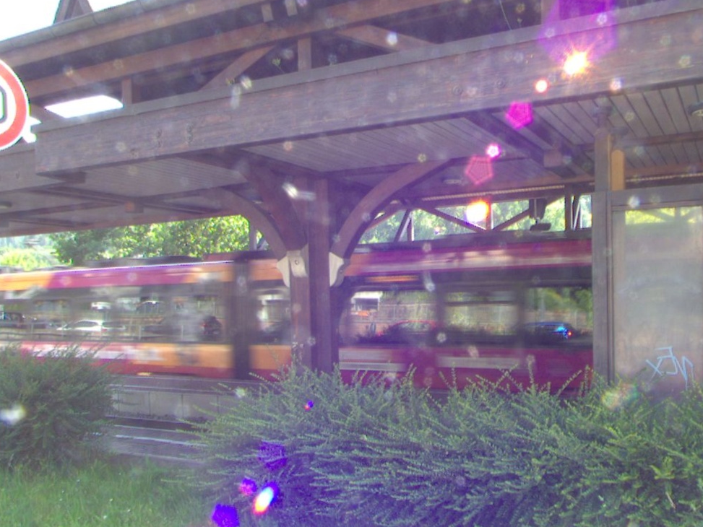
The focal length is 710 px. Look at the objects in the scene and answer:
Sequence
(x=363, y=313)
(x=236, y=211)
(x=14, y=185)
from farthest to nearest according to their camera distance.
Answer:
1. (x=363, y=313)
2. (x=236, y=211)
3. (x=14, y=185)

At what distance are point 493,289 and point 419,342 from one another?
2043 mm

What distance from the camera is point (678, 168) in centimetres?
689

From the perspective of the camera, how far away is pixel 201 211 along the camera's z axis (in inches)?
377

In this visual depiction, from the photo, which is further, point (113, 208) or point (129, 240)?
point (129, 240)

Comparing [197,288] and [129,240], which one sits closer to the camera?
[197,288]

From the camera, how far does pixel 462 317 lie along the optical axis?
14.7 meters

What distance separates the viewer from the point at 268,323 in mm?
17446

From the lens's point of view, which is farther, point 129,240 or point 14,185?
point 129,240

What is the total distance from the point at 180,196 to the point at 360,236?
259cm

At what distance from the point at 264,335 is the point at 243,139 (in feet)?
41.9

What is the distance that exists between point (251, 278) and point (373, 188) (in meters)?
10.4

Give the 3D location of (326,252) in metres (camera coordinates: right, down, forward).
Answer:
(-0.26, -0.10, 7.24)

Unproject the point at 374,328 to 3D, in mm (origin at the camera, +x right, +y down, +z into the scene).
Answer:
(616, 1683, 18811)

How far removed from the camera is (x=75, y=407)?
610 cm

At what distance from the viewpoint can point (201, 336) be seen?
18604 millimetres

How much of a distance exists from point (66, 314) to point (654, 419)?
24.5m

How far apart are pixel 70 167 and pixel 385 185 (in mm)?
3240

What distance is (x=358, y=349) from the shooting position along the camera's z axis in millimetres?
15889

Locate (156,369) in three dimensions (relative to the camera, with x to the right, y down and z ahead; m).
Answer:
(-5.35, 2.82, 19.45)

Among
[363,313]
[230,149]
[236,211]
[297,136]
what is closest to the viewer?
[297,136]

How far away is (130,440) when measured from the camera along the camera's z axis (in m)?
9.89

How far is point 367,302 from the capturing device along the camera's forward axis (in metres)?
16.1
